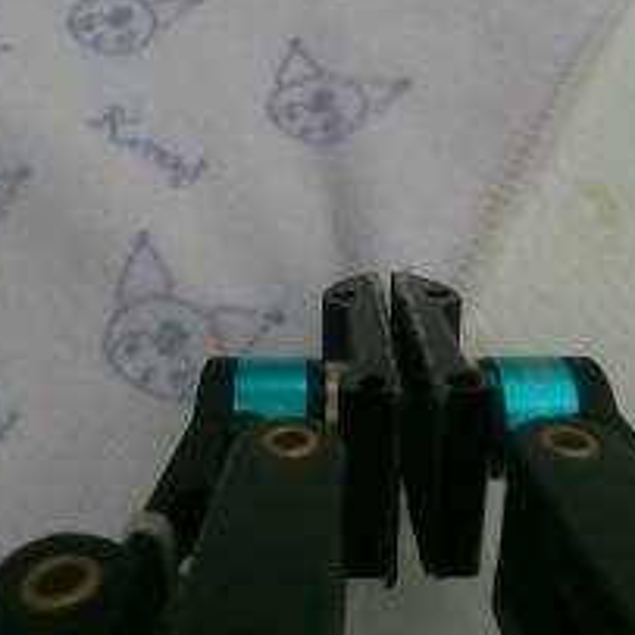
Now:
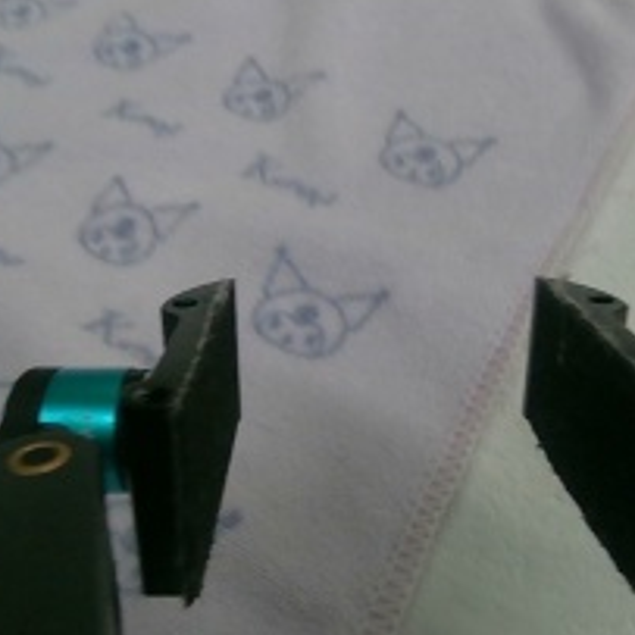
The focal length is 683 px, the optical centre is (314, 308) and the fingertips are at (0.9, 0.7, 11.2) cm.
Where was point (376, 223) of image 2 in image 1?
[397, 12]
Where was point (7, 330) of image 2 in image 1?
[0, 127]
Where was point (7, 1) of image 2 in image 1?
out of view
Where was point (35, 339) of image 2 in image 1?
[33, 137]
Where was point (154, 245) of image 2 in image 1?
[154, 34]
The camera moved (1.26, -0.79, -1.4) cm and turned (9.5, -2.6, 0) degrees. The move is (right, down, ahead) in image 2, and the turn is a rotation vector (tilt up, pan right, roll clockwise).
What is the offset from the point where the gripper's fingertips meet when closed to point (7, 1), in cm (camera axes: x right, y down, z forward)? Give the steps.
Same point in image 1: out of view, so can't triangulate
Estimated depth ≈ 24.1 cm
Right of the camera ≈ -10.9 cm
Down from the camera ≈ -11.0 cm
Offset = (right, down, depth) − fingertips = (-10.9, -11.0, 24.1) − (0.9, 0.7, 11.2) = (-11.8, -11.7, 12.9) cm
Between the fingers? no
